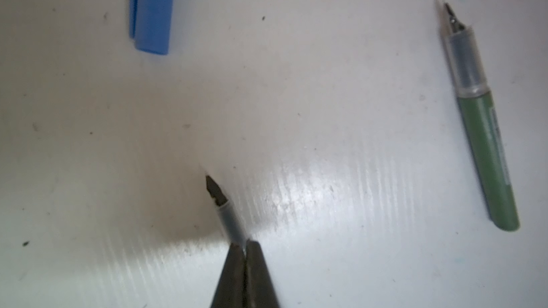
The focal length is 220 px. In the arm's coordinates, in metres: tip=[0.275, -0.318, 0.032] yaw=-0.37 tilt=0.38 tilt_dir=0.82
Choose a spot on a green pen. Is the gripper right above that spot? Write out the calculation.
Green pen: pixel (471, 88)
Going straight down, the gripper lands at: (237, 229)
Offset right in the image: about 0.113 m
Offset up in the image: about 0.066 m
Image right, in the arm's axes = (cos(yaw), sin(yaw)) = (cos(-0.37), sin(-0.37)) = (0.932, -0.362)
Image up, in the arm's axes = (-sin(yaw), cos(yaw)) = (0.362, 0.932)
Move = offset right * image right + offset up * image up = 0.113 * (0.932, -0.362) + 0.066 * (0.362, 0.932) = (0.129, 0.021) m
New position = tip + move = (0.275, -0.318) + (0.129, 0.021) = (0.404, -0.297) m
Distance to move = sqrt(0.129^2 + 0.021^2) = 0.131 m
Lined up (within 0.02 m)? 0.131 >= 0.02, so no
